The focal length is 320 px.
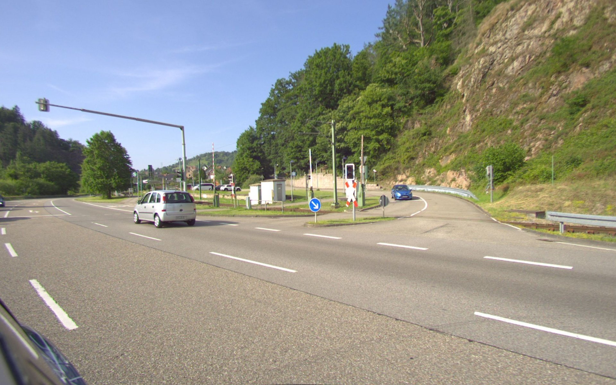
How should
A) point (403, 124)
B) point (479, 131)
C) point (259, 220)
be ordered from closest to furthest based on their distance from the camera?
1. point (259, 220)
2. point (479, 131)
3. point (403, 124)

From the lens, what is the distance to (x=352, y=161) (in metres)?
57.0

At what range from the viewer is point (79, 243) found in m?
8.87

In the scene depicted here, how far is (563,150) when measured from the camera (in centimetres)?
2592

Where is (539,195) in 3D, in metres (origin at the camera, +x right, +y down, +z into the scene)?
(14.60, 0.27, 19.80)

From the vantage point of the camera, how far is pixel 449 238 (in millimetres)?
10087

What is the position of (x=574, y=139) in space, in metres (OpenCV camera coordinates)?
(22.25, -4.14, 26.27)

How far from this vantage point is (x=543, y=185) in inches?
807

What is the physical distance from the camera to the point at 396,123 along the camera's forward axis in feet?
180

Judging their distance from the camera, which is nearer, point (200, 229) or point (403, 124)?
point (200, 229)

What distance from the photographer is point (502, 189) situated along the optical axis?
25.9 metres

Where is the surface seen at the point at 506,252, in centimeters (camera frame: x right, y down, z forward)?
(488, 143, 767)

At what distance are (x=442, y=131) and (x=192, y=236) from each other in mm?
46306

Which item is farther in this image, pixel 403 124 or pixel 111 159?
pixel 111 159

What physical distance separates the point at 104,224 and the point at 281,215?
9.46 metres

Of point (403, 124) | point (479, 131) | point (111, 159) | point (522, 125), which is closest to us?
point (522, 125)

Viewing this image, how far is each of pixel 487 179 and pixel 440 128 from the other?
72.9ft

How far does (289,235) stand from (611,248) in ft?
28.6

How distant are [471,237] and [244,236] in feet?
24.1

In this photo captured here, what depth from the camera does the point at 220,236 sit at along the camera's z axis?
1014 centimetres

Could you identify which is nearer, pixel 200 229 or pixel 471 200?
pixel 200 229

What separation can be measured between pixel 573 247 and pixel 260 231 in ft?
30.5

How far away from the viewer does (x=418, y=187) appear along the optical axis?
42.2m
